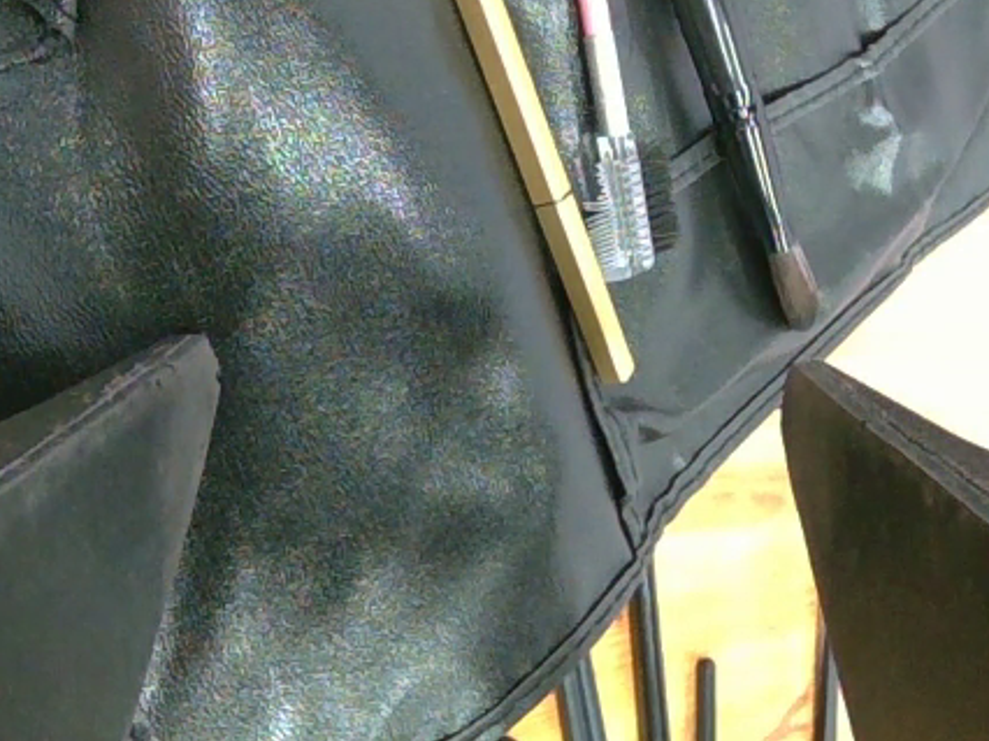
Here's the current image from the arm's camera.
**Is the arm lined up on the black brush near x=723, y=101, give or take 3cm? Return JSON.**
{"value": false}

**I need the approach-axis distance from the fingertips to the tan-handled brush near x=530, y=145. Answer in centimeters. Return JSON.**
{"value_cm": 5.3}

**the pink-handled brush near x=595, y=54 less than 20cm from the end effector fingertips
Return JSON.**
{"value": true}

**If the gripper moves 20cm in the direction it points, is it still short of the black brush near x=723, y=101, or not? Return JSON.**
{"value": false}

